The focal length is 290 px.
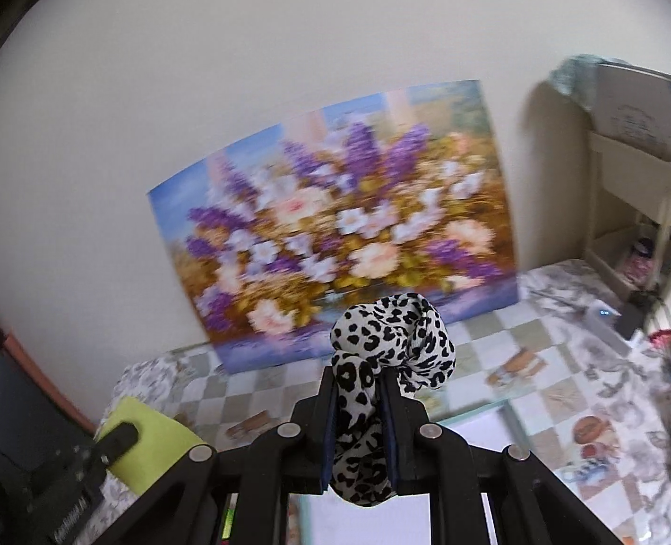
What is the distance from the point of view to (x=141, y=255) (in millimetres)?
545

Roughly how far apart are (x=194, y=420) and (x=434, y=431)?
57.1 cm

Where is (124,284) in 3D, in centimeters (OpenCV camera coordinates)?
(-52.7, 1.6, 58.4)

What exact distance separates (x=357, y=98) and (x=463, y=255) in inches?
11.70

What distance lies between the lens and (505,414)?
0.304 meters

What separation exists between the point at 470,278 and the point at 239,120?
466mm

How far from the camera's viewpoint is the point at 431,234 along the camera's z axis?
0.432 metres

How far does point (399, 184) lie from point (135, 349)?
0.820m

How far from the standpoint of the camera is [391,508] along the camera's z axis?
0.261 metres

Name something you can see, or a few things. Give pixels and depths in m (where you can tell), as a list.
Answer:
- cloth (156, 442): 0.149 m
- bunched black-and-white leopard-print fabric (392, 338): 0.116 m
- white shelf (633, 192)

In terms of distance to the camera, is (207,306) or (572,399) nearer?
(572,399)

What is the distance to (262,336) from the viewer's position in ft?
1.678

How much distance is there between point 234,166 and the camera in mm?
424

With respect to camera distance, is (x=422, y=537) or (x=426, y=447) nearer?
(x=426, y=447)

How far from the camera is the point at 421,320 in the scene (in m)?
0.127

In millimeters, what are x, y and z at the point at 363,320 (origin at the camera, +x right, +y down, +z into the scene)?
(12, 20, 121)

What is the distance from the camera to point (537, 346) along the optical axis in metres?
0.367

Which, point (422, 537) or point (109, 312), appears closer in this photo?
point (422, 537)
